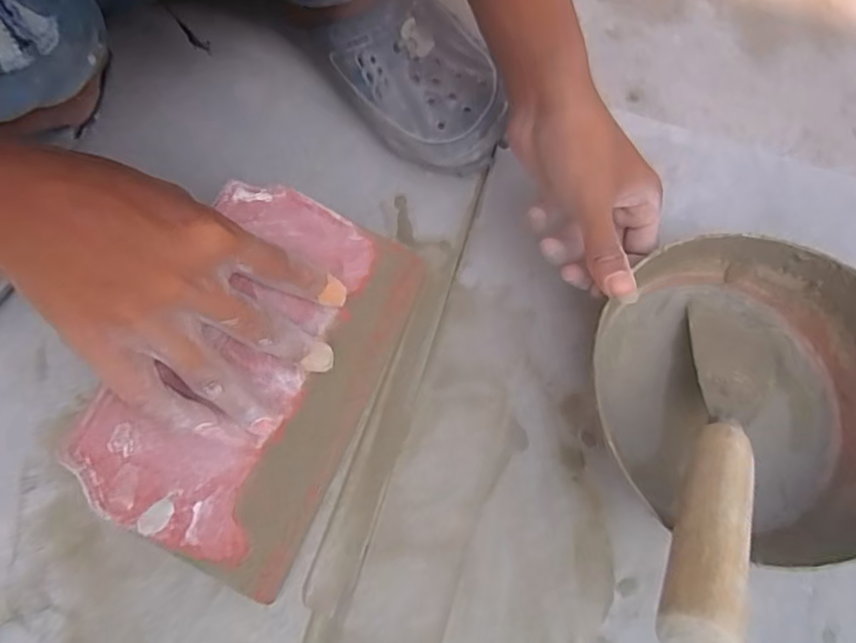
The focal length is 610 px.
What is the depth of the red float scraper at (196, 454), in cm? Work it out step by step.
Edge pixels: (326, 207), (157, 545)
Real size ≈ 20.7 cm
Apparent size = √((326 − 157)² + (545 − 207)²) = 378 px
Depth = focal length × real size / apparent size = 610 × 20.7 / 378 = 33.4 cm
